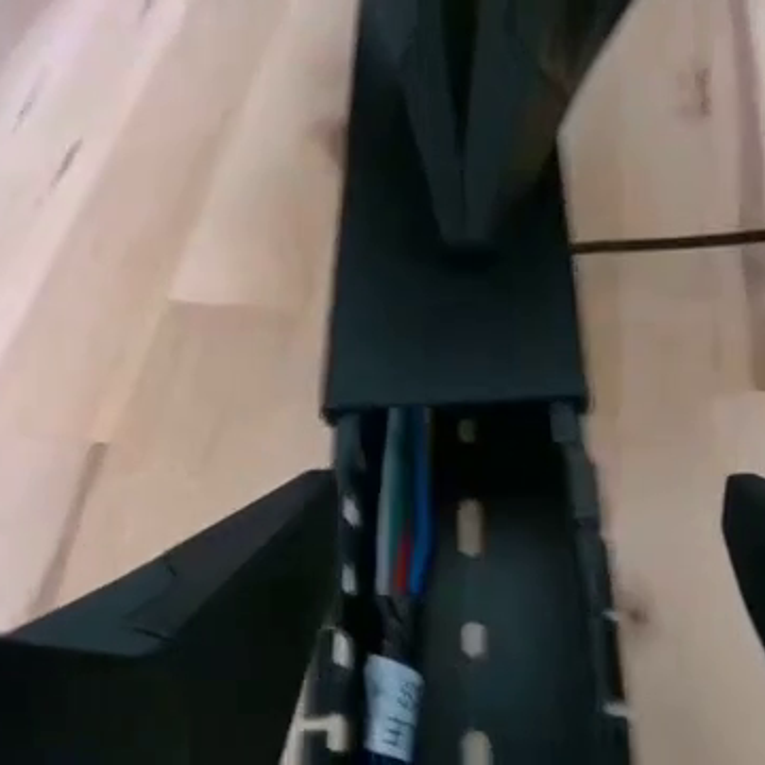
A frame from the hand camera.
pre-approach fingertip alignment for the flat black cover at (455, 319) (cm; use signs: + is right and down)	(-1.5, -2.4)
the flat black cover at (455, 319) distance to camera (cm)	12.9
